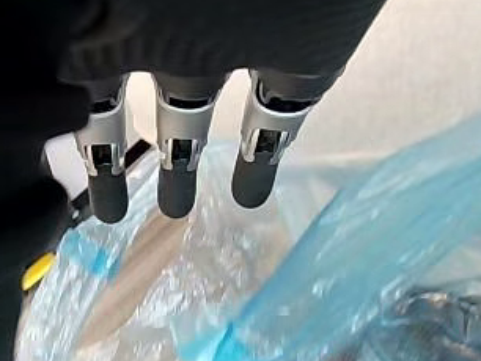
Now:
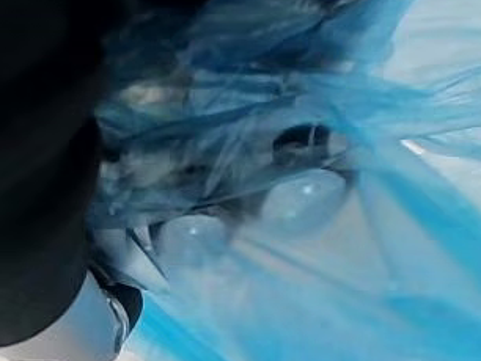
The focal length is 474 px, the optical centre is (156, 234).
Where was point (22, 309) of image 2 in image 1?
on the gripper
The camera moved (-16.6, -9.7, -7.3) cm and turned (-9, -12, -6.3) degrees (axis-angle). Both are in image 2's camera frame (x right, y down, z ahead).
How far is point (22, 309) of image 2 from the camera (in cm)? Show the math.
Match in image 1: it moves with the camera, so can't triangulate
Depth ≈ 7.3 cm
